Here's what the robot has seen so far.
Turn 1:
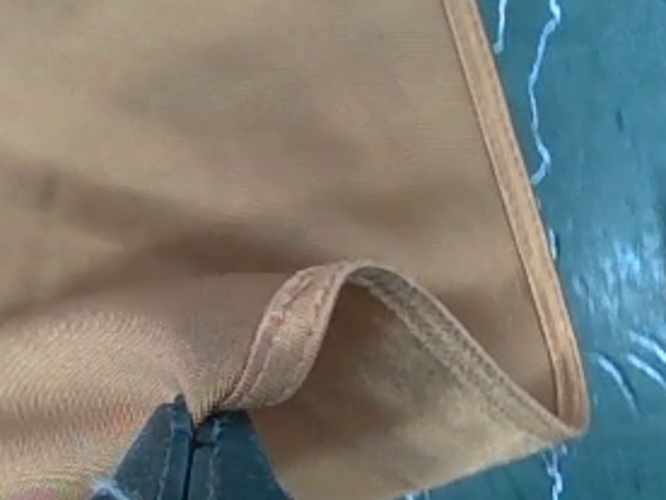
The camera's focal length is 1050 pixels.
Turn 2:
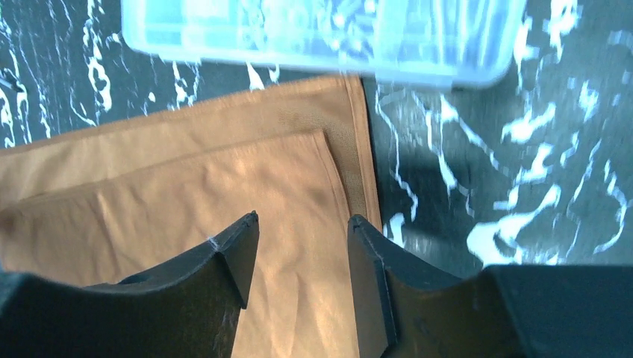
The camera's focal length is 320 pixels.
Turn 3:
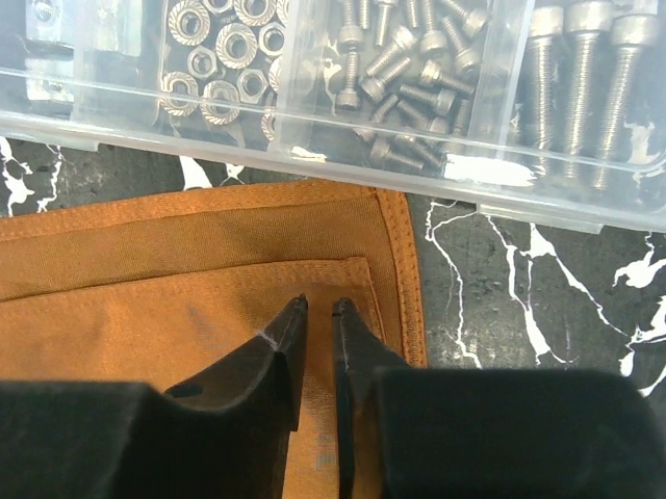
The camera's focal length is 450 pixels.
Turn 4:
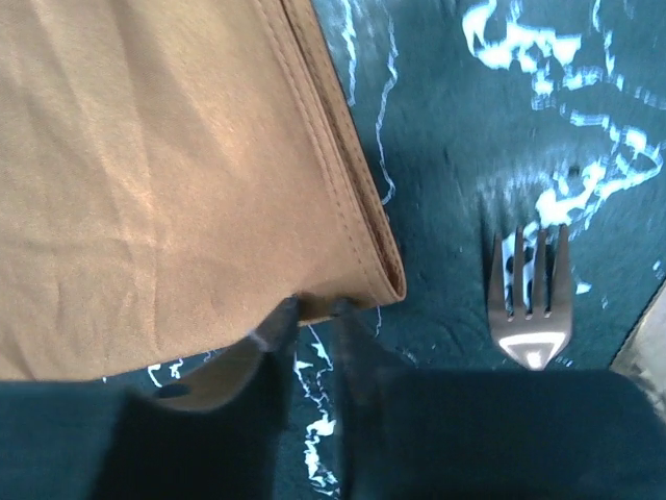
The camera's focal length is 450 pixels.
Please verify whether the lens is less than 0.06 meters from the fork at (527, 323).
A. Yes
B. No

B

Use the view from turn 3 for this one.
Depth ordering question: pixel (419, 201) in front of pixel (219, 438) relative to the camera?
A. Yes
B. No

B

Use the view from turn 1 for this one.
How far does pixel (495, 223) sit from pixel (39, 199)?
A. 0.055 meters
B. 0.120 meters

B

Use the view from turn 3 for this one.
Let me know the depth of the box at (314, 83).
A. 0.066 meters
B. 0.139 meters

B

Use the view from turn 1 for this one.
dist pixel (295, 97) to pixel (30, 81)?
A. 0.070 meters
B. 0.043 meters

A

